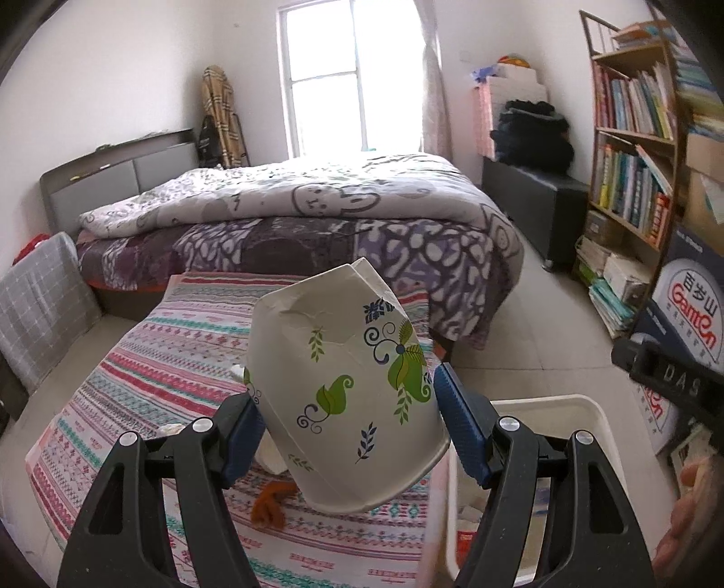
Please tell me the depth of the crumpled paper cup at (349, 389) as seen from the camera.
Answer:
~8.3 cm
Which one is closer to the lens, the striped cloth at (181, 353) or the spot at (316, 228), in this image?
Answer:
the striped cloth at (181, 353)
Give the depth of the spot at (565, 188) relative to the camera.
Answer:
~80.7 cm
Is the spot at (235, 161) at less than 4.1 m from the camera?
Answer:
yes
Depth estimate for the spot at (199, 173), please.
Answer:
~168.5 cm
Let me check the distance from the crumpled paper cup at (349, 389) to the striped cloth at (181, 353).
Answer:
~43.0 cm
